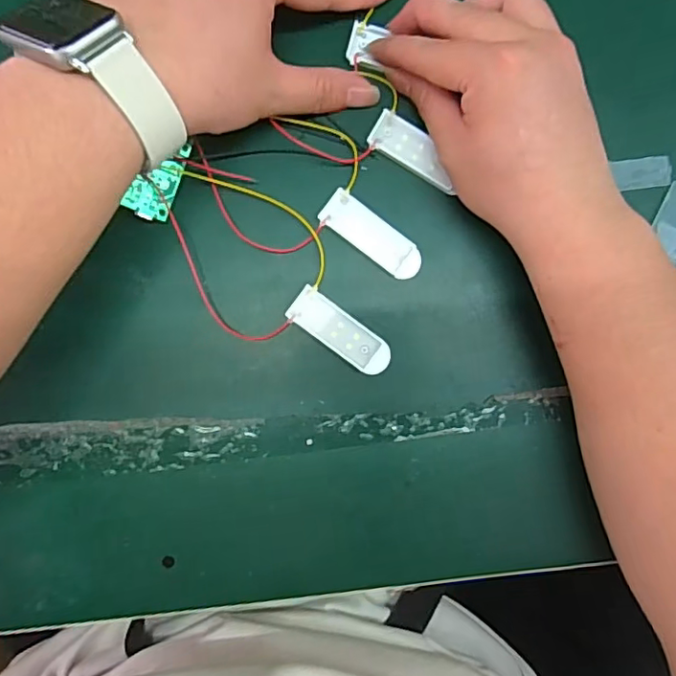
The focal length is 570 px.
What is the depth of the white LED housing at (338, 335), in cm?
29.7
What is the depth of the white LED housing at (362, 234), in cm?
29.8
